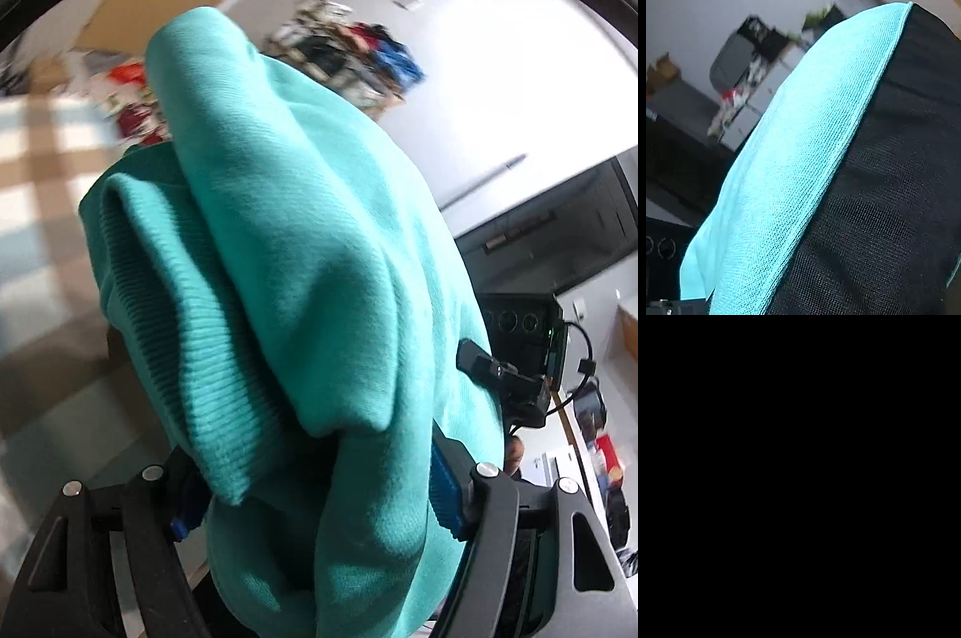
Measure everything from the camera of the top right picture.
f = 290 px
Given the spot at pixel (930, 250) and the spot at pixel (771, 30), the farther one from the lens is the spot at pixel (771, 30).
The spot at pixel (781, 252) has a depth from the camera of 7 centimetres.
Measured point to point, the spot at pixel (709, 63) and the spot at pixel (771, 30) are 78 centimetres apart.
